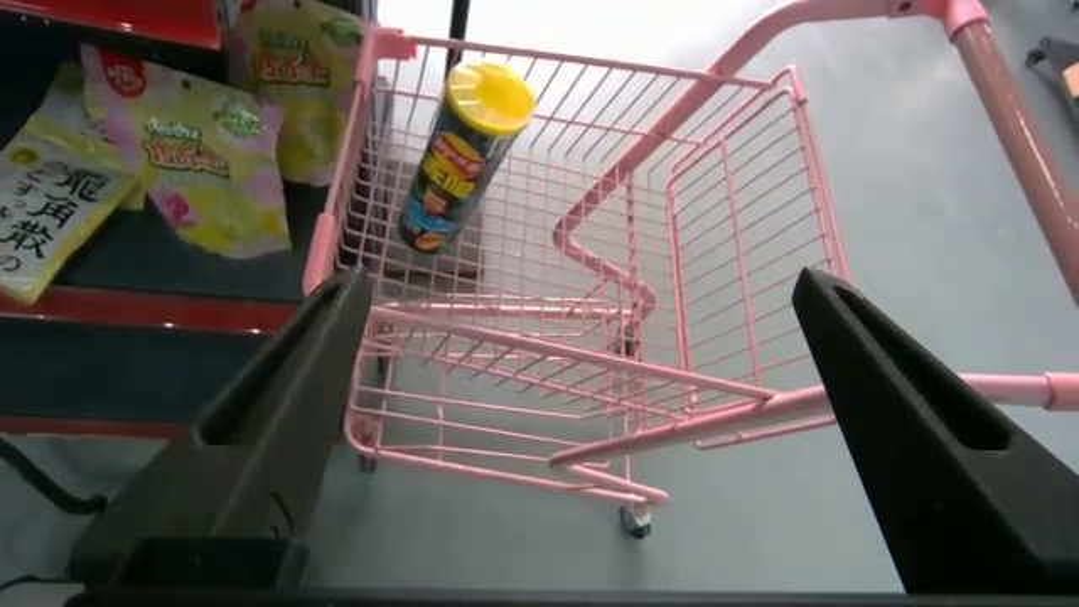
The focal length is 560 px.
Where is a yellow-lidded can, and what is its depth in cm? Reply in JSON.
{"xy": [489, 102], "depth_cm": 41.8}
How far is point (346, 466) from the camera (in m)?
1.026
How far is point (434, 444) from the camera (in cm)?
105.6
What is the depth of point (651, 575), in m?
1.101
